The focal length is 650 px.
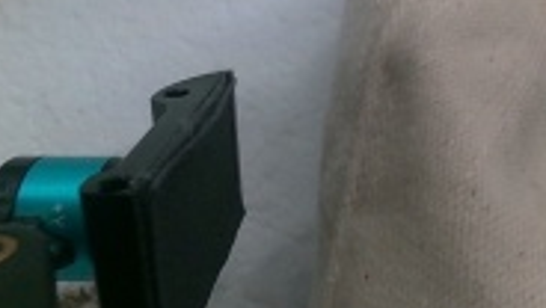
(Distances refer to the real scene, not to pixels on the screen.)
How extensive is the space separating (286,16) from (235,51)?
0.51 inches

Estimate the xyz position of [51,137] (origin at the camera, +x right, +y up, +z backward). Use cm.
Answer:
(-4.0, 0.3, -12.7)

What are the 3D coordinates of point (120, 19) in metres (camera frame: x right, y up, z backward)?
(-0.031, 0.028, -0.135)

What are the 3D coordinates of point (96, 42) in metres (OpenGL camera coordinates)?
(-0.035, 0.023, -0.134)

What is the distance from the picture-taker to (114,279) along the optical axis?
7.2cm

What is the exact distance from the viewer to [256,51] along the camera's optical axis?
0.428 feet

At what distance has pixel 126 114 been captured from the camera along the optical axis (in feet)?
0.420

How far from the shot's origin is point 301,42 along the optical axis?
0.428 ft

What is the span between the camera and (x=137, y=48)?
133mm

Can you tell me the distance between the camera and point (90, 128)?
0.127 m

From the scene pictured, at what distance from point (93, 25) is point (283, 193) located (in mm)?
53

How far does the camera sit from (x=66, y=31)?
135 millimetres

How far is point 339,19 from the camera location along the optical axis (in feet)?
0.433

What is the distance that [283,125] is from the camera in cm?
12.5
